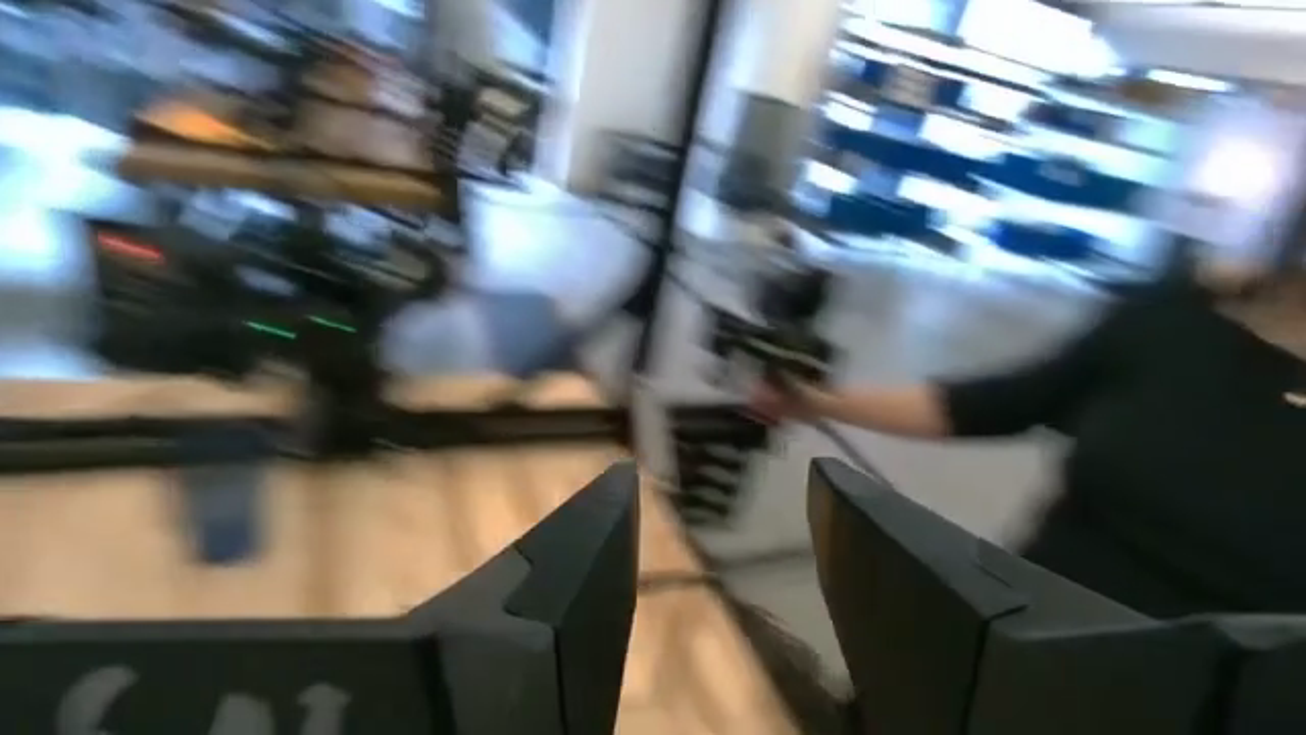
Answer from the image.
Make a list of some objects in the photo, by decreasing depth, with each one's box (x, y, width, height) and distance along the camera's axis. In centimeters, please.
- blue storage bin: [824, 194, 109, 45]; 443.9 cm
- blue storage bin: [990, 220, 106, 41]; 440.5 cm
- blue storage bin: [822, 127, 164, 61]; 431.0 cm
- blue storage bin: [977, 153, 168, 59]; 423.8 cm
- blue storage bin: [935, 78, 30, 32]; 416.5 cm
- blue cup: [182, 465, 81, 101]; 61.1 cm

